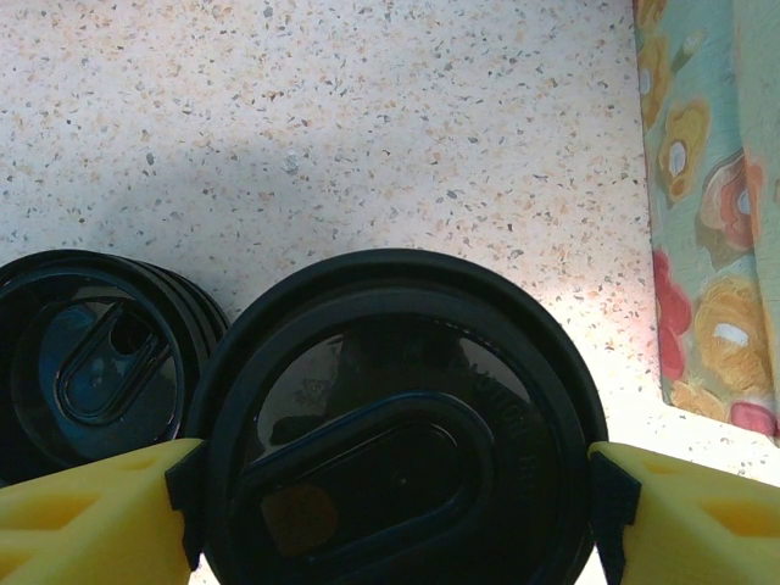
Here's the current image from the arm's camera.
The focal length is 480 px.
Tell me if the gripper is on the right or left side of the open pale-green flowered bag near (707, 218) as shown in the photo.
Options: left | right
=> left
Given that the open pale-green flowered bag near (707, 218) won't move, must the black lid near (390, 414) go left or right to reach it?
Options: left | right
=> right
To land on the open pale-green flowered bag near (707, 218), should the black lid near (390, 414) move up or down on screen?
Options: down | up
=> up
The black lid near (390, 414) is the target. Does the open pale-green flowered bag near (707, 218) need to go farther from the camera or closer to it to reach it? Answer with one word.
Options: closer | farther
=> closer
